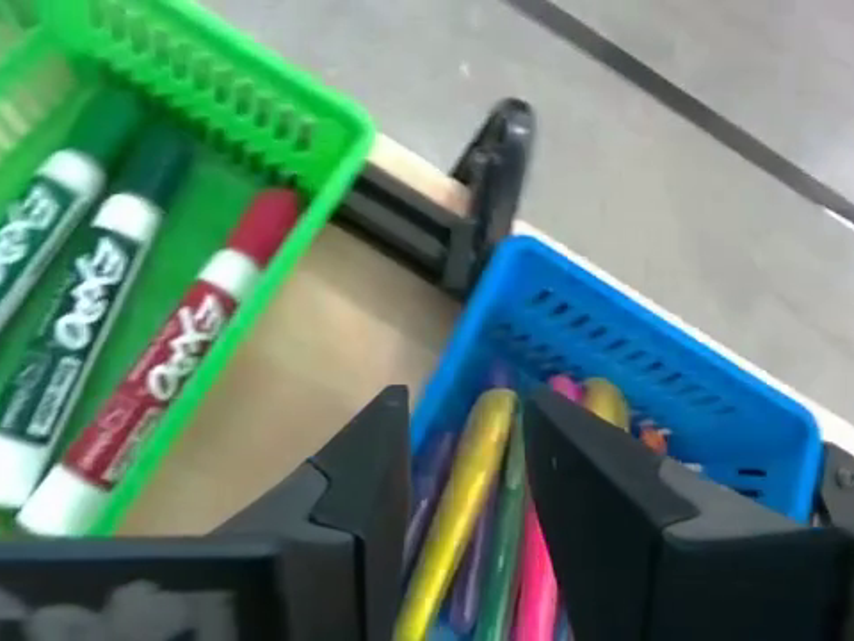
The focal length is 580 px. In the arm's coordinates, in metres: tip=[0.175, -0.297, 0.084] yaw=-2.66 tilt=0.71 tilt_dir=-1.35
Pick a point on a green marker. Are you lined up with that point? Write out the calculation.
Green marker: pixel (499, 602)
Spot straight below the gripper: (404, 451)
Gap right in the image ≈ 0.029 m
Gap up in the image ≈ -0.043 m
Image right, in the arm's axes = (cos(yaw), sin(yaw)) = (cos(-2.66), sin(-2.66)) = (-0.886, -0.463)
Image up, in the arm's axes = (-sin(yaw), cos(yaw)) = (0.463, -0.886)
Move = gap right × image right + gap up × image up = 0.029 × (-0.886, -0.463) + (-0.043) × (0.463, -0.886) = (-0.046, 0.025) m
New position = tip + move = (0.175, -0.297) + (-0.046, 0.025) = (0.129, -0.272) m
Length of the move = √((-0.046)² + 0.025²) = 0.052 m
Lined up (within 0.02 m)? 0.052 ≥ 0.02, so no
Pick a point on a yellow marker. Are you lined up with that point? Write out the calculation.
Yellow marker: pixel (483, 444)
Spot straight below the gripper: (404, 451)
Gap right in the image ≈ 0.025 m
Gap up in the image ≈ 0.003 m
Image right, in the arm's axes = (cos(yaw), sin(yaw)) = (cos(-2.66), sin(-2.66)) = (-0.886, -0.463)
Image up, in the arm's axes = (-sin(yaw), cos(yaw)) = (0.463, -0.886)
Move = gap right × image right + gap up × image up = 0.025 × (-0.886, -0.463) + 0.003 × (0.463, -0.886) = (-0.021, -0.014) m
New position = tip + move = (0.175, -0.297) + (-0.021, -0.014) = (0.154, -0.311) m
Length of the move = √((-0.021)² + (-0.014)²) = 0.025 m
Lined up (within 0.02 m)? 0.025 ≥ 0.02, so no
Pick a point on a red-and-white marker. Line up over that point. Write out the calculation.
Red-and-white marker: pixel (63, 508)
Spot straight below the gripper: (404, 451)
Gap right in the image ≈ -0.091 m
Gap up in the image ≈ -0.017 m
Image right, in the arm's axes = (cos(yaw), sin(yaw)) = (cos(-2.66), sin(-2.66)) = (-0.886, -0.463)
Image up, in the arm's axes = (-sin(yaw), cos(yaw)) = (0.463, -0.886)
Move = gap right × image right + gap up × image up = -0.091 × (-0.886, -0.463) + (-0.017) × (0.463, -0.886) = (0.073, 0.057) m
New position = tip + move = (0.175, -0.297) + (0.073, 0.057) = (0.248, -0.240) m
Length of the move = √(0.073² + 0.057²) = 0.093 m
Lined up before moving (within 0.02 m)? 0.093 ≥ 0.02, so no
